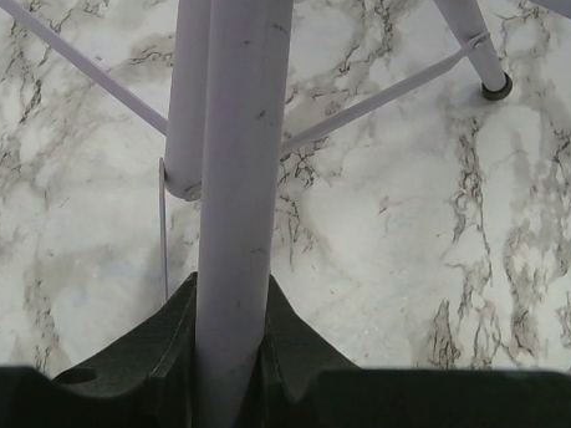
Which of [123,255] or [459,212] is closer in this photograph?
[123,255]

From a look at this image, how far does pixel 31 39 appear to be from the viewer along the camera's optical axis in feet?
0.932

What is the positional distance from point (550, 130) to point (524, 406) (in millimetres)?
394

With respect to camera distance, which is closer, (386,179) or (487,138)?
(386,179)

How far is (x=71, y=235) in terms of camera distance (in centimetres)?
24.5

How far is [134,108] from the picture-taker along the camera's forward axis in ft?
0.911

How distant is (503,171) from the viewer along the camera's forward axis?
34.5 cm

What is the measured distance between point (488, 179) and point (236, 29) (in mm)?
301

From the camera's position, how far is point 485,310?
0.972ft

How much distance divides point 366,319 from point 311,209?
70 mm

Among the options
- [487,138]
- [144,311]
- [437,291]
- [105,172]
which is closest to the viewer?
[144,311]

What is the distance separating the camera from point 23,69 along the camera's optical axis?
274 mm

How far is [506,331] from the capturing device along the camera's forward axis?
0.967 feet

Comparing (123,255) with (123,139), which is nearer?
(123,255)

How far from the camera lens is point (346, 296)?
0.901ft

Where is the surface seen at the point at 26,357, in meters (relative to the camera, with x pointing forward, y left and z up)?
(0.217, 0.120, -0.067)

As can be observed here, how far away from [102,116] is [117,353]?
0.224 meters

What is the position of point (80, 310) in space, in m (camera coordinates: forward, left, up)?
(0.232, 0.101, -0.047)

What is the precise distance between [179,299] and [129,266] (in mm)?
142

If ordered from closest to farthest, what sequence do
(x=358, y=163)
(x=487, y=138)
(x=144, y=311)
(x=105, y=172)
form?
(x=144, y=311), (x=105, y=172), (x=358, y=163), (x=487, y=138)

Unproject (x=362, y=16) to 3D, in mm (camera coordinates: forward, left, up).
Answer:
(369, -57, 147)

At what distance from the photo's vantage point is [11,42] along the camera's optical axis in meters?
0.279
